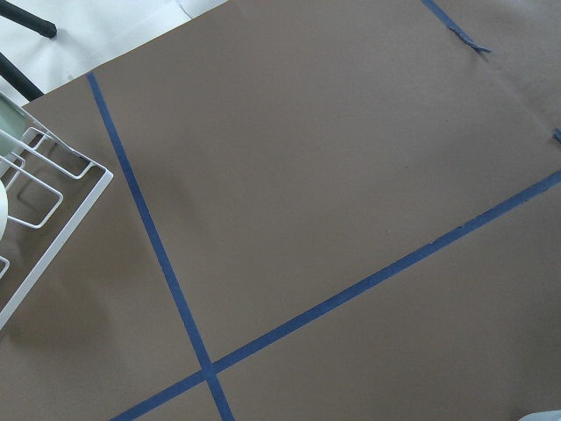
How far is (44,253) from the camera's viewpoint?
1.380 feet

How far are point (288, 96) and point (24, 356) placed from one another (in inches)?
14.96

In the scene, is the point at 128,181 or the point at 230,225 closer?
the point at 230,225

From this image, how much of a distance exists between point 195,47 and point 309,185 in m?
0.237

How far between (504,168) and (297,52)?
0.850 ft

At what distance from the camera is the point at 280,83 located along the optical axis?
466 mm

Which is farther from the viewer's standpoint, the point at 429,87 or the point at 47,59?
the point at 47,59

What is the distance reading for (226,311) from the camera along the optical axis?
15.04 inches

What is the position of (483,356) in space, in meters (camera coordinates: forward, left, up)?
(0.338, -0.168, -0.119)

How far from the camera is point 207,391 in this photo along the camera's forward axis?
35.9 centimetres

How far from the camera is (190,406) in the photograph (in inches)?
14.05

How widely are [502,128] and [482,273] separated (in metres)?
0.152

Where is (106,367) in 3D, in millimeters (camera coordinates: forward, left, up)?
(379, 162, -144)

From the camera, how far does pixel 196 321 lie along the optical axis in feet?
1.256

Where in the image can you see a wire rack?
(53, 218)

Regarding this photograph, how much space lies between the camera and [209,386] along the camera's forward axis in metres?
0.360

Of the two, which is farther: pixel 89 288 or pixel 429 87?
pixel 429 87

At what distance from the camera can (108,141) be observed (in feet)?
1.543
